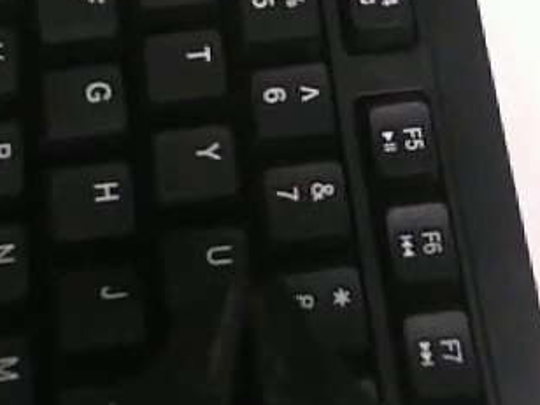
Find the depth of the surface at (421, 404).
0.147 metres

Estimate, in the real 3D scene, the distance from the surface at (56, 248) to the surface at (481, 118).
0.080 metres

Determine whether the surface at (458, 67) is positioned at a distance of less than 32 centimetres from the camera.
yes

